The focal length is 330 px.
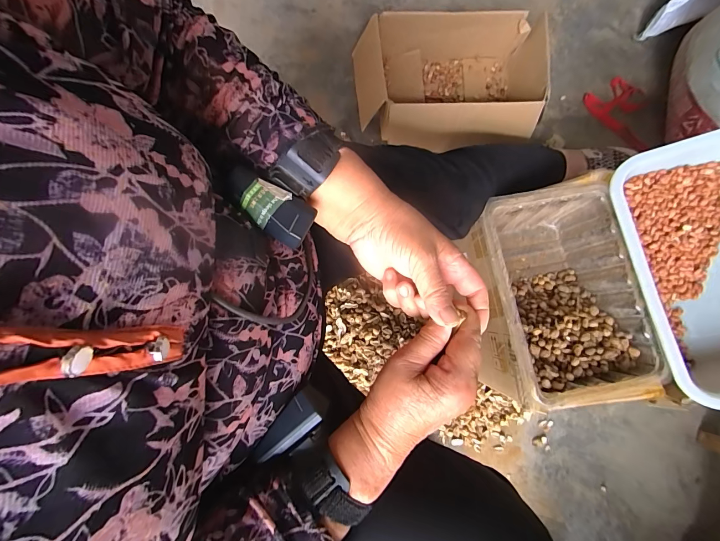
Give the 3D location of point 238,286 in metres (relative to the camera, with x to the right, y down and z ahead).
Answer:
(-0.081, 0.011, 0.222)

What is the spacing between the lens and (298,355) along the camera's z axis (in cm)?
28.5

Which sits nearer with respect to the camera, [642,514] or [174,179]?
[174,179]

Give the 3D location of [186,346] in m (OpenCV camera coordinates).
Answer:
(-0.085, 0.037, 0.162)

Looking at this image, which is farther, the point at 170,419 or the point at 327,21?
the point at 327,21

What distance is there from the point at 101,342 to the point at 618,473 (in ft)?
3.378

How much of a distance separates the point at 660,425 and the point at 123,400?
1.073m

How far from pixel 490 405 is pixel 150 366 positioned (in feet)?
2.461

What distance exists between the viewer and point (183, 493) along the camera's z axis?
16.5cm

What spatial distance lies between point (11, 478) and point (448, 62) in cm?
106.9

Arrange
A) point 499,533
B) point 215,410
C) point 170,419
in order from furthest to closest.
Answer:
point 499,533 > point 215,410 > point 170,419

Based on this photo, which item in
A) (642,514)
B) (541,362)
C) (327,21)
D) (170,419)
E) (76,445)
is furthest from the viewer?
(327,21)

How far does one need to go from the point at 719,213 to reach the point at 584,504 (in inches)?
25.88

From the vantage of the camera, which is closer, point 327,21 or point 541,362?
point 541,362

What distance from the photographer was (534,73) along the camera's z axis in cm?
77.5

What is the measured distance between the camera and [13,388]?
0.108 m

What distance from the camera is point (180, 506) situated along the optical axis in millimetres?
163

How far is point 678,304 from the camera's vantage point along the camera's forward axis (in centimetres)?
54.7

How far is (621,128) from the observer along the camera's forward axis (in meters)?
0.880

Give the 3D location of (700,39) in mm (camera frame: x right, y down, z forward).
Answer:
(760, -516, 739)

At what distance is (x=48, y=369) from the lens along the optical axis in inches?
4.38

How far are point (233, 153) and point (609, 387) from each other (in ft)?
1.927

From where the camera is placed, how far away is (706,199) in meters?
0.532
